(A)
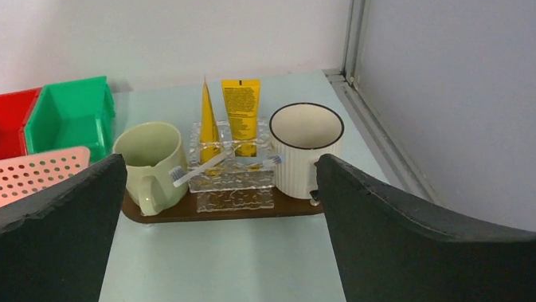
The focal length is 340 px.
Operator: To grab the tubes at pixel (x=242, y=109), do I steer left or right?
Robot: right
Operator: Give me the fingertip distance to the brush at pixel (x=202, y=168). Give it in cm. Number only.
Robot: 24.5
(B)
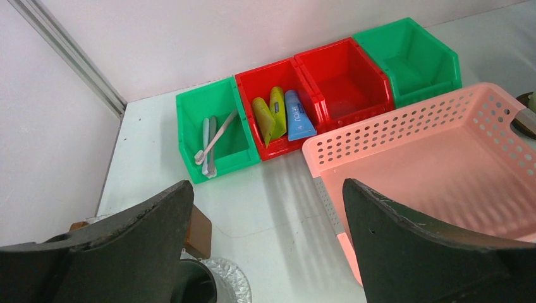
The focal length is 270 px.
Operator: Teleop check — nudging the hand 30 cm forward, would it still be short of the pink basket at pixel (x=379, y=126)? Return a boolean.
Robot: False
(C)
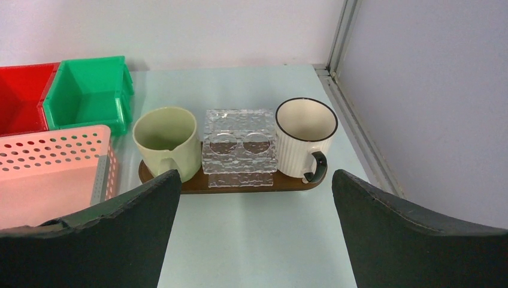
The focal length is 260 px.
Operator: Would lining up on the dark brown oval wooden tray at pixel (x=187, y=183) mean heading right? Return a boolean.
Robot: False
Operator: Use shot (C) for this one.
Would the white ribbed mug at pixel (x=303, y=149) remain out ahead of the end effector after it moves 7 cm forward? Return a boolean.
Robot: True
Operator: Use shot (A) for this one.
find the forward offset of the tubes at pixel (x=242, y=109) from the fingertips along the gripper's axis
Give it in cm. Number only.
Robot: 20.1
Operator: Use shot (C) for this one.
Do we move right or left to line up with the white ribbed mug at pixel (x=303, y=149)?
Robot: right
